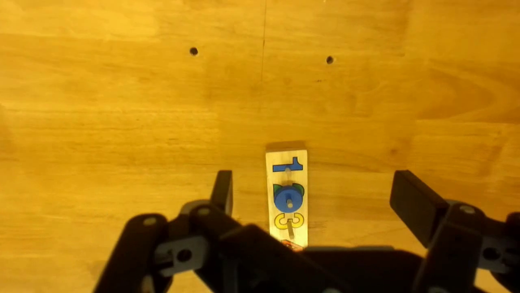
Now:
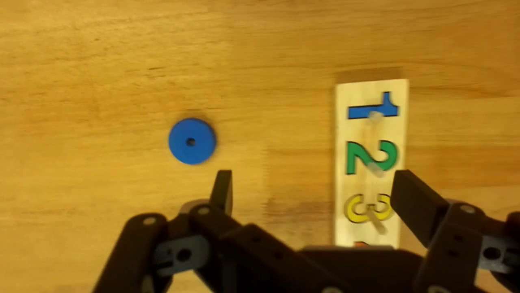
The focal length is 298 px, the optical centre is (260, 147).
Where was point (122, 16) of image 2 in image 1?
[154, 108]
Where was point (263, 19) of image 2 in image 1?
[241, 118]
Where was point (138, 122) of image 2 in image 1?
[159, 168]
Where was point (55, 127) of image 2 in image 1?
[105, 167]
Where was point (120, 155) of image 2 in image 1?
[146, 186]
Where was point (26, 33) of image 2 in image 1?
[92, 112]
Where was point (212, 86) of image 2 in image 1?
[207, 151]
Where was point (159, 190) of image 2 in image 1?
[168, 207]
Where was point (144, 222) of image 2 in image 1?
on the gripper
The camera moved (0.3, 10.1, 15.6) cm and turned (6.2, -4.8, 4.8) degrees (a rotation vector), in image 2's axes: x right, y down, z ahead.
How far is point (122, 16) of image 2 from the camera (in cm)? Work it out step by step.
Same point in image 1: (154, 108)
Lens distortion: small
With the camera's turn undone = (154, 108) rotated by (-6.2, 4.8, -4.8) degrees = (181, 149)
Shift in y = 149 - 16 = 133 px
Pixels from centre = 149 - 147 = 2 px
Depth = (focal length * move down - pixels from centre * move ahead) / shift = (298 * 10.1 - 2 * 15.6) / 133 = (3009.8 - 31.2) / 133 = 2978.6 / 133 = 22.4 cm
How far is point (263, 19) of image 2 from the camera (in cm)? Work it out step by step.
Same point in image 1: (241, 118)
Lens distortion: small
With the camera's turn undone = (241, 118) rotated by (-6.2, 4.8, -4.8) degrees = (265, 151)
Shift in y = 151 - 19 = 132 px
Pixels from centre = 151 - 147 = 4 px
Depth = (focal length * move down - pixels from centre * move ahead) / shift = (298 * 10.1 - 4 * 15.6) / 132 = (3009.8 - 62.4) / 132 = 2947.4 / 132 = 22.3 cm
